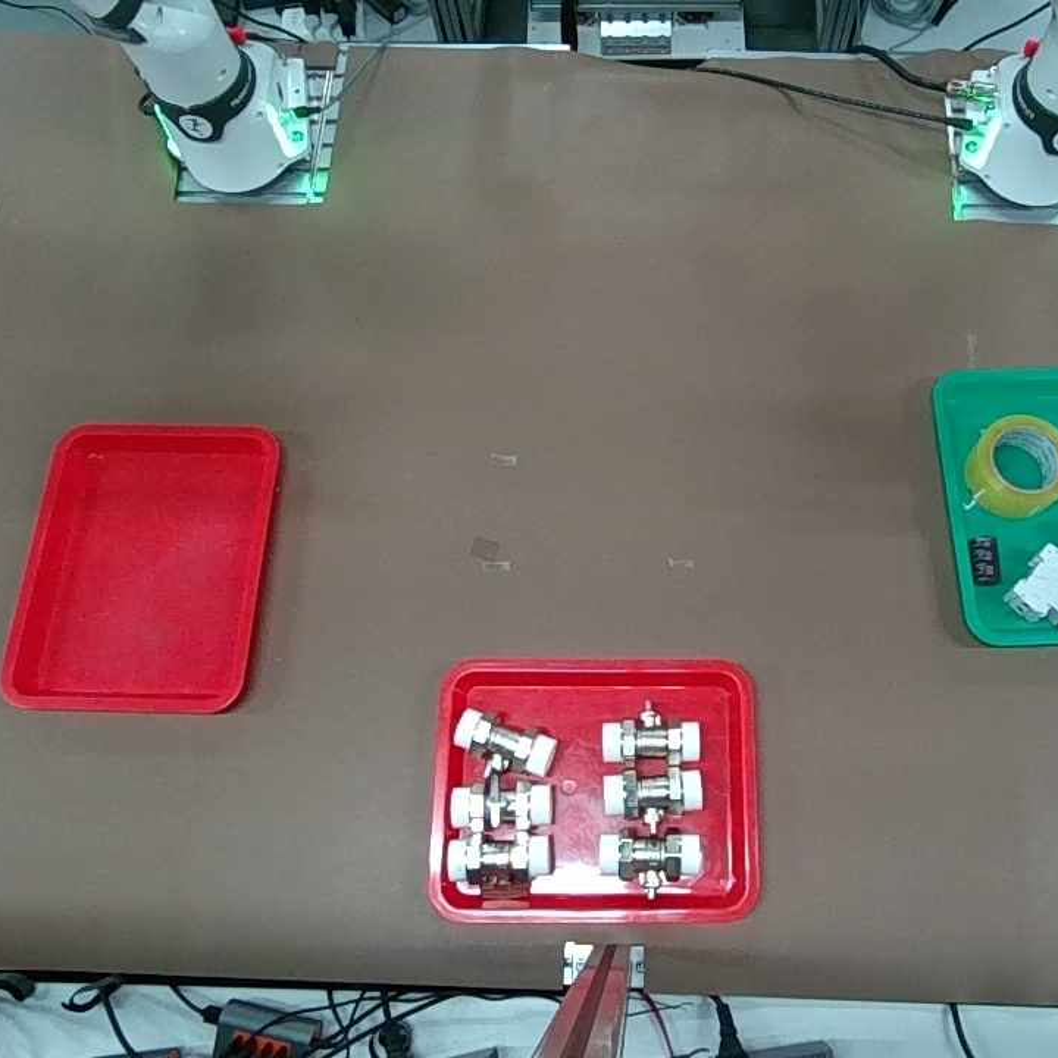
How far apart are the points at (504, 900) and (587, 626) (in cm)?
29.8
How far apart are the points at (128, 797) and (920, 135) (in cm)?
126.7
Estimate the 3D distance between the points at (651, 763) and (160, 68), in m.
0.956
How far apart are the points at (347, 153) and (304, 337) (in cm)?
28.2
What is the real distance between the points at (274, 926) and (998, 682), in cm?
81.2
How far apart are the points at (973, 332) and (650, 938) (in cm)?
80.8
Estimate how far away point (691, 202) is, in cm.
125.8
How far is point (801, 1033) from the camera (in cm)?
95.3
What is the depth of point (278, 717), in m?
1.047
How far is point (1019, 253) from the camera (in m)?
1.232
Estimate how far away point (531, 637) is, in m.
1.079
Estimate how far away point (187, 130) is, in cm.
117.8
